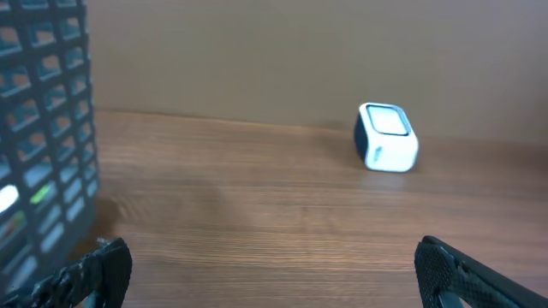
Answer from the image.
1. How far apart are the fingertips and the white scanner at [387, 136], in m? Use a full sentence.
The gap between the jaw tips and the white scanner at [387, 136] is about 0.44 m.
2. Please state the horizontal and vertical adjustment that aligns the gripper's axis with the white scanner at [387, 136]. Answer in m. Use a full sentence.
To center the white scanner at [387, 136] on the tool axis, the gripper moves 0.20 m right and 0.11 m down.
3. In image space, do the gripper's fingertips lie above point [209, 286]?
Yes.
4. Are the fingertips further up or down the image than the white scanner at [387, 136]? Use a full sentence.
The fingertips are further down in the image.
